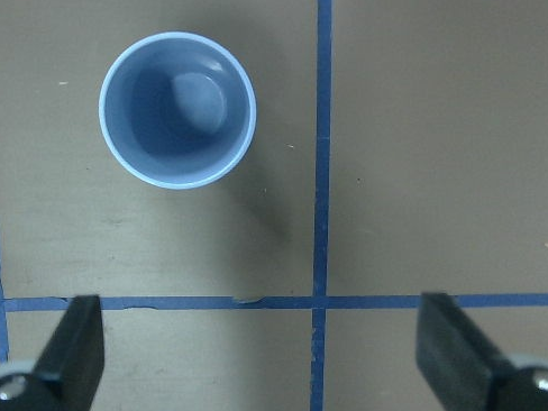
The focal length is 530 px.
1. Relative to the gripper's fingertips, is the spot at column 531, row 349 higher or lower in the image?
lower
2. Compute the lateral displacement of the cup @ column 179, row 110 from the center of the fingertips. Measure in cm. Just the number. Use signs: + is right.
-4.6
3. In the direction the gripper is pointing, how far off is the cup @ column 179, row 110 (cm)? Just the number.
21.6
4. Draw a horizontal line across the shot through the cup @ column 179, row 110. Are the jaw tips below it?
yes
